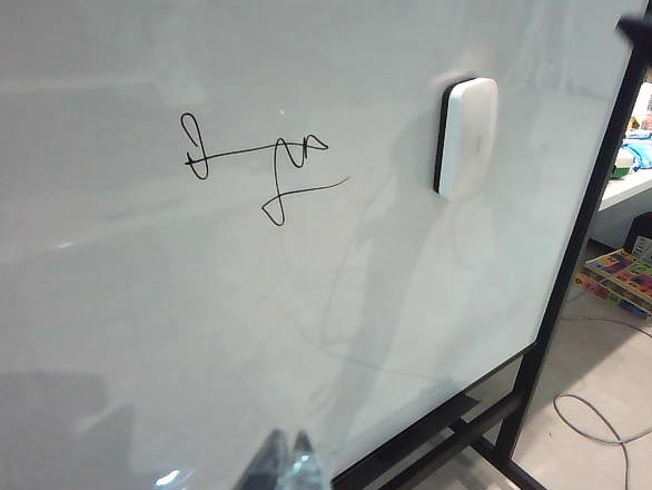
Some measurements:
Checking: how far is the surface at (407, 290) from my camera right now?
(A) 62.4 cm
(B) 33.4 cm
A
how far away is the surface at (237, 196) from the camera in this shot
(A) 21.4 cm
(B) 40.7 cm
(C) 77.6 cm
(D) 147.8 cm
B
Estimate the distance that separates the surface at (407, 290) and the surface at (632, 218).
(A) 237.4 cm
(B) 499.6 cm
A
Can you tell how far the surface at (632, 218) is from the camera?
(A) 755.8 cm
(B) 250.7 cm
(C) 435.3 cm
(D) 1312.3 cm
B
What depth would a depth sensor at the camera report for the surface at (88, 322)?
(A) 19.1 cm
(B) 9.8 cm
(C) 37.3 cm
C
